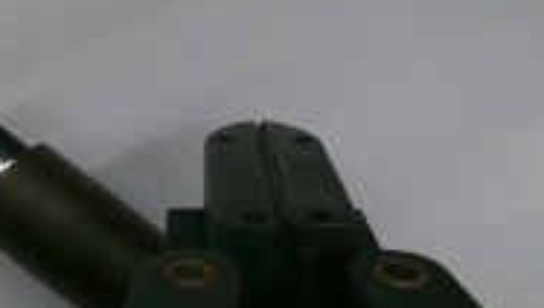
depth reading for the spot at pixel (309, 262) ... 3.1 inches
the spot at pixel (408, 56) depth from viewpoint ... 5.3 inches
true distance the spot at pixel (152, 39) to the spot at pixel (309, 262) ... 2.6 inches
camera depth of the spot at pixel (74, 231) ... 3.7 inches
the spot at pixel (388, 62) depth ... 5.3 inches
